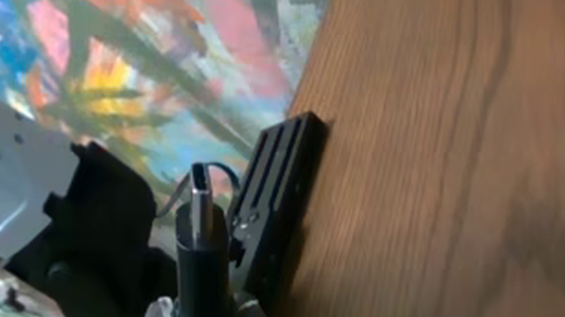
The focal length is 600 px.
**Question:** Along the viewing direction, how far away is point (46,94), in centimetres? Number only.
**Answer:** 125.7

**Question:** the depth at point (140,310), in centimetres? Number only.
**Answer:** 33.2

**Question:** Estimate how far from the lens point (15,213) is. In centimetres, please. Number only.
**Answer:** 29.1

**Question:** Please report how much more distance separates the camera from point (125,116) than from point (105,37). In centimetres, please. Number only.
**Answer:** 16.8

